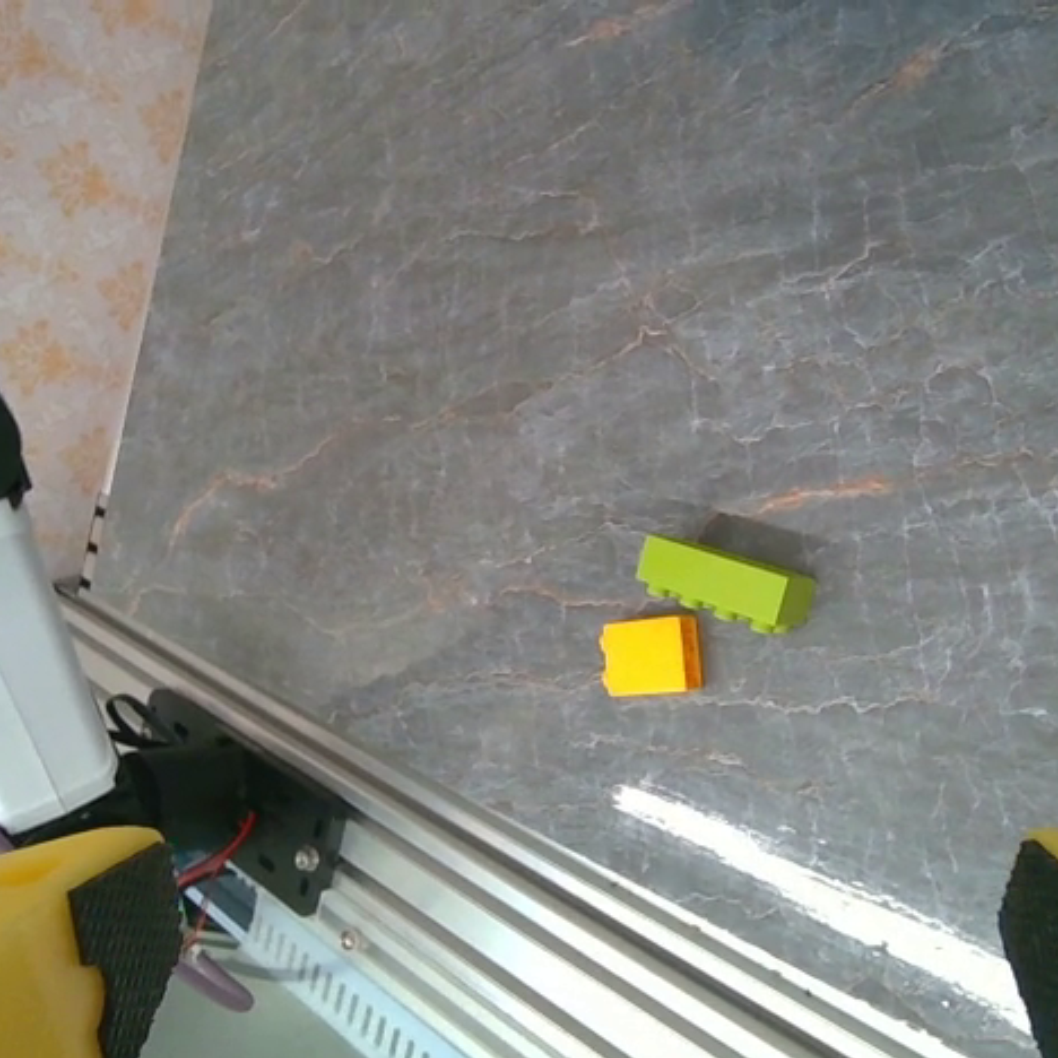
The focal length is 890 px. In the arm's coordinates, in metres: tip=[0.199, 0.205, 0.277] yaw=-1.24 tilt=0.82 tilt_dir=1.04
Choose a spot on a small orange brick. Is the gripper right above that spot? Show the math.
Small orange brick: pixel (652, 654)
Going straight down, the gripper lands at: (1026, 717)
Offset right in the image ≈ -0.140 m
Offset up in the image ≈ 0.024 m
Image right, in the arm's axes = (cos(yaw), sin(yaw)) = (cos(-1.24), sin(-1.24)) = (0.325, -0.946)
Image up, in the arm's axes = (-sin(yaw), cos(yaw)) = (0.946, 0.325)
Move = offset right * image right + offset up * image up = -0.140 * (0.325, -0.946) + 0.024 * (0.946, 0.325) = (-0.023, 0.140) m
New position = tip + move = (0.199, 0.205) + (-0.023, 0.140) = (0.176, 0.345) m
Distance to move = sqrt((-0.023)^2 + 0.140^2) = 0.142 m
Lined up (within 0.02 m)? 0.142 >= 0.02, so no
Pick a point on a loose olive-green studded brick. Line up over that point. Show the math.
Loose olive-green studded brick: pixel (726, 582)
Going straight down, the gripper lands at: (1026, 717)
Offset right in the image ≈ -0.097 m
Offset up in the image ≈ 0.051 m
Image right, in the arm's axes = (cos(yaw), sin(yaw)) = (cos(-1.24), sin(-1.24)) = (0.325, -0.946)
Image up, in the arm's axes = (-sin(yaw), cos(yaw)) = (0.946, 0.325)
Move = offset right * image right + offset up * image up = -0.097 * (0.325, -0.946) + 0.051 * (0.946, 0.325) = (0.017, 0.108) m
New position = tip + move = (0.199, 0.205) + (0.017, 0.108) = (0.216, 0.313) m
Distance to move = sqrt(0.017^2 + 0.108^2) = 0.109 m
Lined up before the move (within 0.02 m)? 0.109 >= 0.02, so no
